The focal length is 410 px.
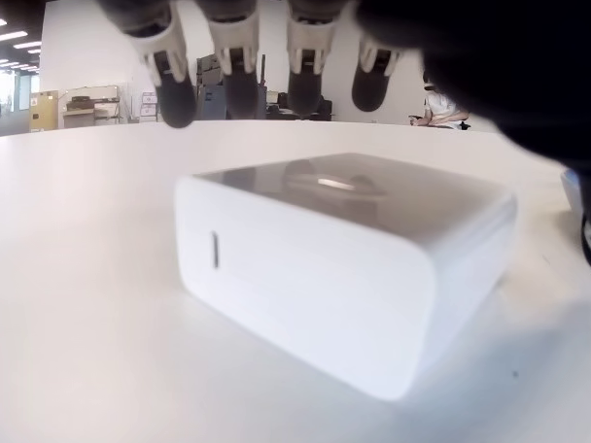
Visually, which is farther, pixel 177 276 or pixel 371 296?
pixel 177 276

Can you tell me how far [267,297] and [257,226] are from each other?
1.3 cm

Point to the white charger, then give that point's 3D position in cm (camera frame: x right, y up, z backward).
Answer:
(347, 269), at (0.7, -0.7, -5.8)

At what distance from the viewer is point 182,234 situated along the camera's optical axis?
3.32 inches

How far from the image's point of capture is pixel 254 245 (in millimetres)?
69

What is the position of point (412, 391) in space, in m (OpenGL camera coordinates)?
(0.020, -0.029, -0.063)

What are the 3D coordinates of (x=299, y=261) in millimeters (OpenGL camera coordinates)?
(1, -6, -63)

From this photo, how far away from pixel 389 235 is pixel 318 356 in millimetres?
27

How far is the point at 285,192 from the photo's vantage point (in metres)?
0.071

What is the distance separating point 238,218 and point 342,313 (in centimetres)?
2.5

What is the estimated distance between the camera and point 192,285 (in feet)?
0.286

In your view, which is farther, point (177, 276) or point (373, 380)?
point (177, 276)

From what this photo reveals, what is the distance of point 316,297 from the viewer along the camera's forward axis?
0.206ft

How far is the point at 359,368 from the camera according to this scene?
2.40 inches

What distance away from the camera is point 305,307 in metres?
0.065

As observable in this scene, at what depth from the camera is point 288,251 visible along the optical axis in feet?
0.211
